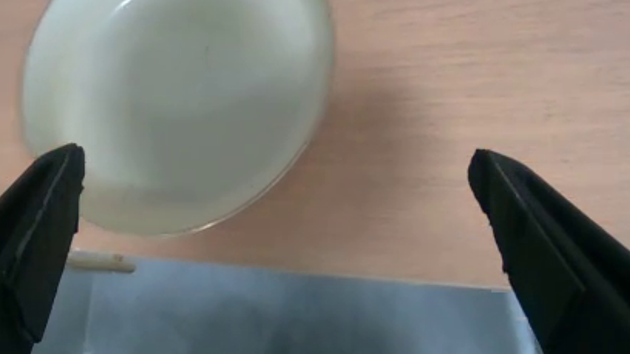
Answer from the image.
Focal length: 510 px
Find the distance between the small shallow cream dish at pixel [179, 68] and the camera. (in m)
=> ~0.251 m
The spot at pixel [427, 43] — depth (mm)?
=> ~240 mm
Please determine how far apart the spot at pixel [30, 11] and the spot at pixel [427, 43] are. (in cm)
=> ~22.4 cm
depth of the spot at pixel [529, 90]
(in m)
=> ~0.228 m
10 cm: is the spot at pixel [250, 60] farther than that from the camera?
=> Yep
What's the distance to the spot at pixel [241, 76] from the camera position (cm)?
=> ~24.5 cm
